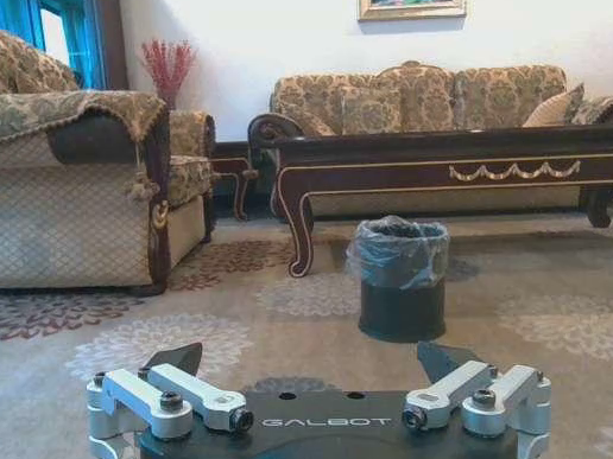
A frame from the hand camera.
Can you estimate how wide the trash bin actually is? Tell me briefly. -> 20.7 cm, roughly.
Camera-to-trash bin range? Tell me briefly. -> Roughly 111.2 cm.
